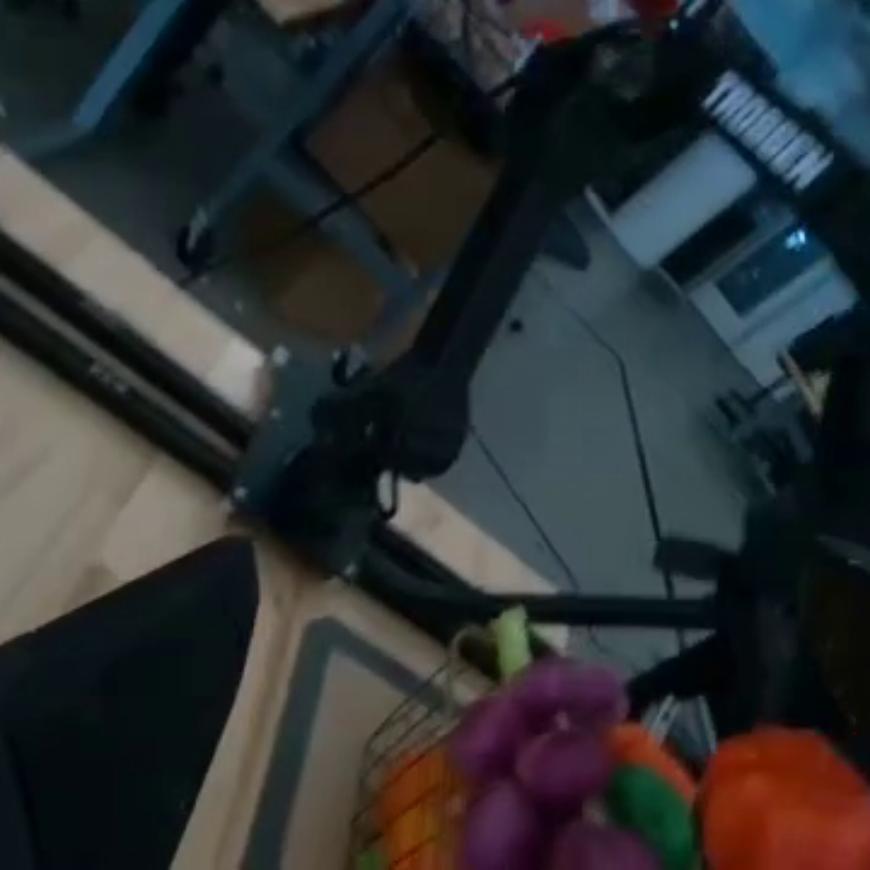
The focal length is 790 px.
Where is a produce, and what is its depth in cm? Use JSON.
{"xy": [559, 762], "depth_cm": 38.3}
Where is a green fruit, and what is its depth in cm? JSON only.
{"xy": [646, 808], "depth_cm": 42.6}
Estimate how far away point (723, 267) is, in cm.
549.5
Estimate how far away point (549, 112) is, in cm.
50.6
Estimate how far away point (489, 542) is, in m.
0.854
